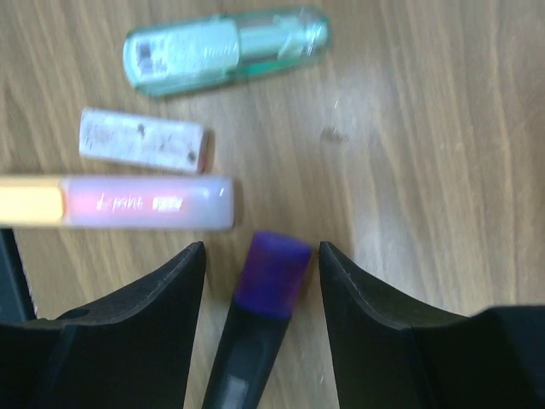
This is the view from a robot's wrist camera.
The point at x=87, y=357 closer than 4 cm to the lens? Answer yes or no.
No
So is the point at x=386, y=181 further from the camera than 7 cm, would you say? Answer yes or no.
Yes
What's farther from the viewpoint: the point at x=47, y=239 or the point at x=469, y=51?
The point at x=47, y=239
